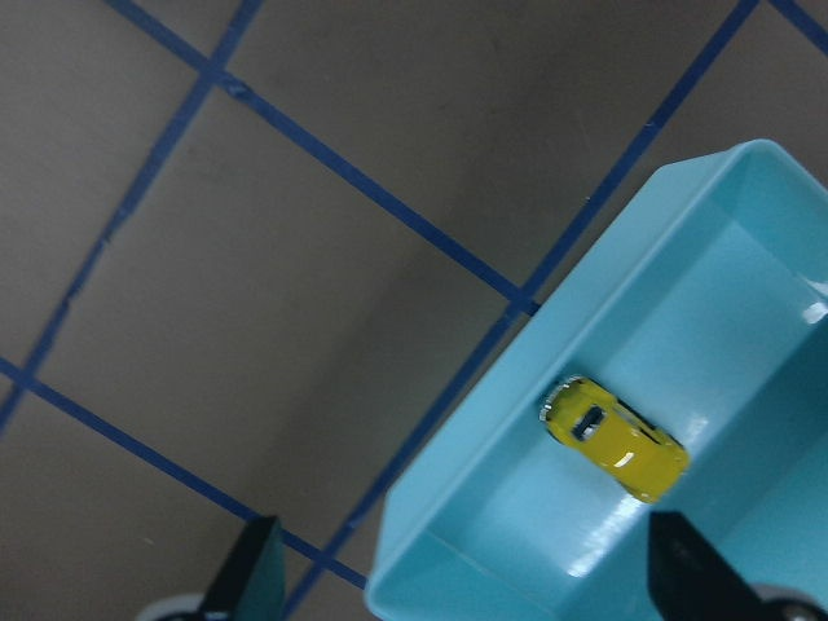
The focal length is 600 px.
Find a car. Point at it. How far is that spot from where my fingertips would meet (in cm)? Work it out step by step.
Where the fingertips would meet: pixel (462, 531), depth ≈ 16.0 cm
Car: pixel (588, 419), depth ≈ 37.9 cm
Forward = object depth - fingertip depth = 37.9 - 16.0 = 21.9 cm
Right of the fingertips ≈ 9.5 cm
Down from the fingertips ≈ 1.2 cm
Straight-line distance = √(forward² + right² + down²) = √(21.9² + 9.5² + 1.2²) = 23.9 cm
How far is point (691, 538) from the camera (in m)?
0.128
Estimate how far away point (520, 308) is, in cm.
39.9
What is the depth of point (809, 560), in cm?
38.4
